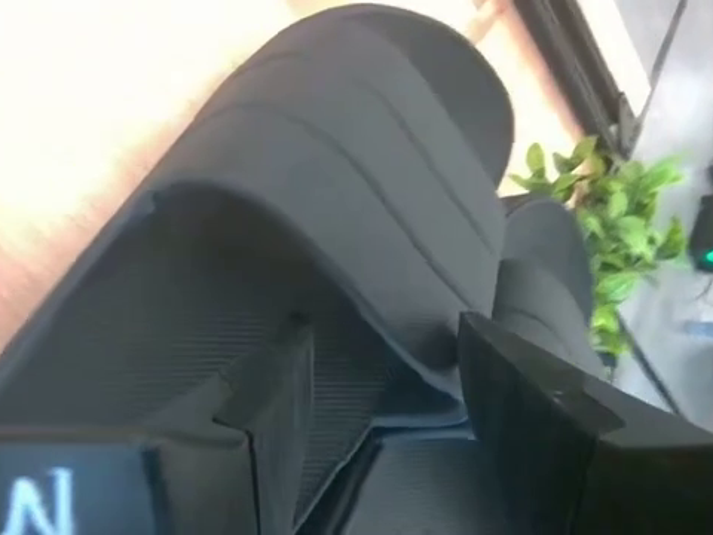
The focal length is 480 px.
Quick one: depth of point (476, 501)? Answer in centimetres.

14.1 centimetres

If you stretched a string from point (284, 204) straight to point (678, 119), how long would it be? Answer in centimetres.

337.8 centimetres

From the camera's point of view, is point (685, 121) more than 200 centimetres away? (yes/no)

Yes

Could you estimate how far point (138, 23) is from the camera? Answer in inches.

10.8 inches

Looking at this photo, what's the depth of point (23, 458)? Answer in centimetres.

3.3 centimetres

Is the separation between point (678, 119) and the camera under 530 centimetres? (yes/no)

Yes

